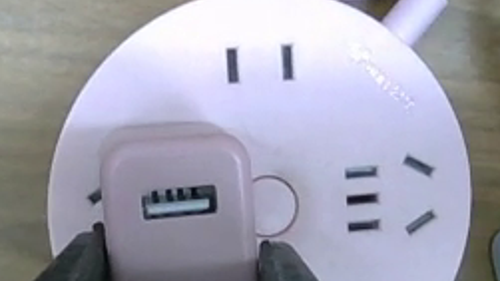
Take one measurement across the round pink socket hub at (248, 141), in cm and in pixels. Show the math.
True span ≈ 9.3 cm
Opposite edges: (82, 93), (468, 205)
Span in the image = √((468 - 82)² + (205 - 93)²) = 402 px
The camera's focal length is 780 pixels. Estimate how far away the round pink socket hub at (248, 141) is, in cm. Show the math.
Depth = focal length · true span / span in the image = 780 · 9.3 / 402 = 18.0 cm
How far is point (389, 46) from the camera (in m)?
0.175
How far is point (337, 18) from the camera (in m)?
0.171
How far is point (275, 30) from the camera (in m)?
0.171
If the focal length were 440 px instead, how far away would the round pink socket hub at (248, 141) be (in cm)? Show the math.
Depth = focal length · true span / span in the image = 440 · 9.3 / 402 = 10.2 cm
